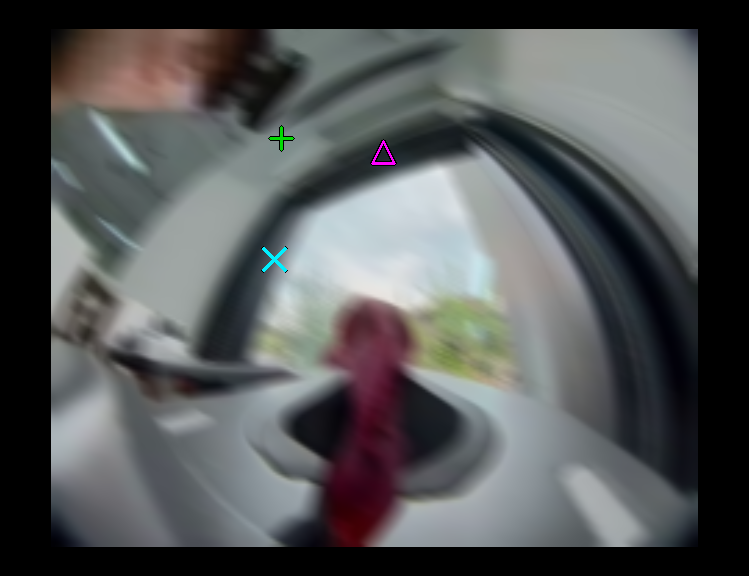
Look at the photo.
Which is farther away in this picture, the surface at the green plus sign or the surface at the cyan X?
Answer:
I'd go with the surface at the green plus sign.
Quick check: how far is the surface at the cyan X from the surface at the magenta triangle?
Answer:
Approximately 46.8 cm.
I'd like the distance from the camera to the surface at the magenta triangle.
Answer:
It's roughly 44.5 cm from the lens.
